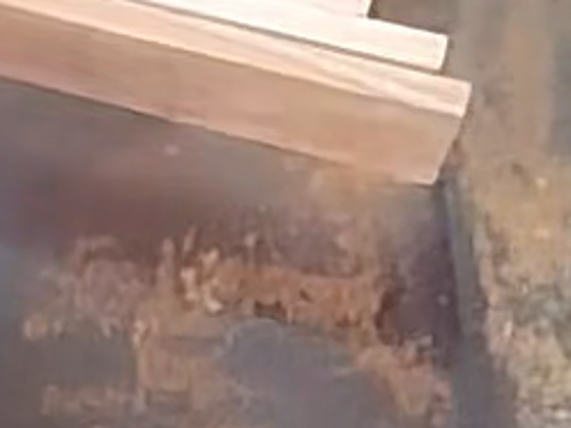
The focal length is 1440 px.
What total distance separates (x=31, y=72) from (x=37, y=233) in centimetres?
8.3

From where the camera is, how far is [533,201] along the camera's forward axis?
70.7 centimetres

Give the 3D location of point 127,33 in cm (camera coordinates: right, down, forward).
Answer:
(-7.1, -8.1, 64.5)

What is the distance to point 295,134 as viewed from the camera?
69.2cm

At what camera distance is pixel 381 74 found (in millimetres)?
649

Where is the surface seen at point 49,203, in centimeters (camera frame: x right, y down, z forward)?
(-11.2, -0.5, 67.8)

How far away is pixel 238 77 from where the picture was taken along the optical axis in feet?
2.15

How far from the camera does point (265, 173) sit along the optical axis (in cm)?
69.7

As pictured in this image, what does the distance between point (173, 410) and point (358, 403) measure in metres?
0.08

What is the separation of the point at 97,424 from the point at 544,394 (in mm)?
196

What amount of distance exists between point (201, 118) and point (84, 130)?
0.191 ft

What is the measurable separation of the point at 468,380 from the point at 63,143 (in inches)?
8.57

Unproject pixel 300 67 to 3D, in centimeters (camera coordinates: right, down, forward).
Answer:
(0.7, -6.5, 64.7)

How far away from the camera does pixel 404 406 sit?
65.2 centimetres

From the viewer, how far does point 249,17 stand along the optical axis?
65.6cm

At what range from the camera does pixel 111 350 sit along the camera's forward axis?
646 mm

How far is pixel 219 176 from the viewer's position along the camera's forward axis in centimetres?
69.6
